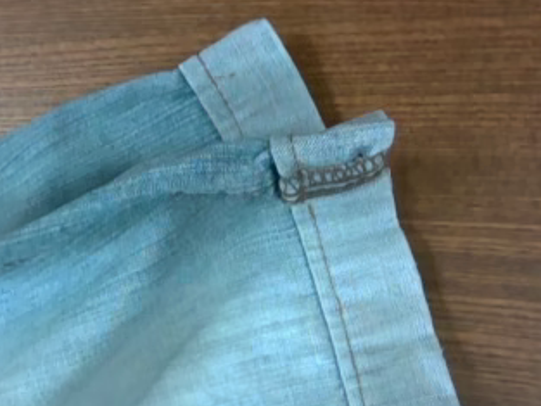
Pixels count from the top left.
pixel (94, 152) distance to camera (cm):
21.6
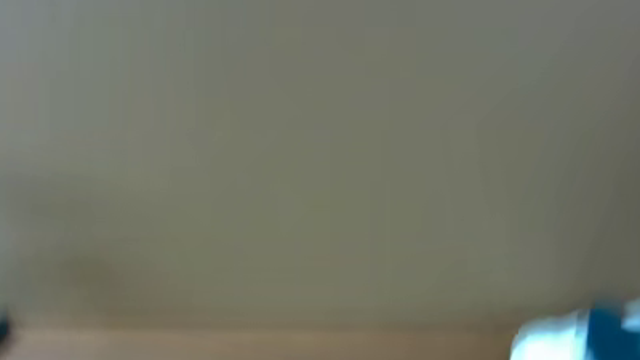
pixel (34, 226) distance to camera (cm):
64.2
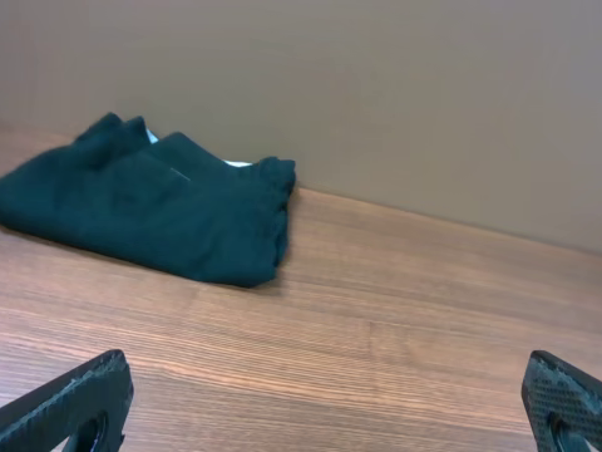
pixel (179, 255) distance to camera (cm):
39.1
